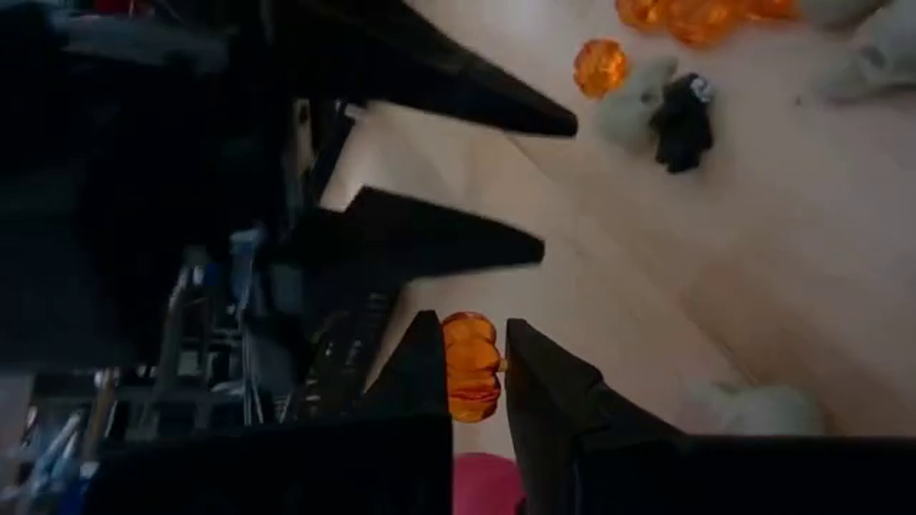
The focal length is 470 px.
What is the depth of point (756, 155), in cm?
14.3
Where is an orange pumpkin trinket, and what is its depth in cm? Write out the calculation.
Pixel: (470, 366)
Edge pixels: (468, 312), (478, 421)
Apparent size = √((478 - 468)² + (421 - 312)²) = 109 px
Physical size ≈ 2.5 cm
Depth = focal length · physical size / apparent size = 470 · 2.5 / 109 = 10.8 cm
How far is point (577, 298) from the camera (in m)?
0.190
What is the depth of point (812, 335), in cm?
12.2
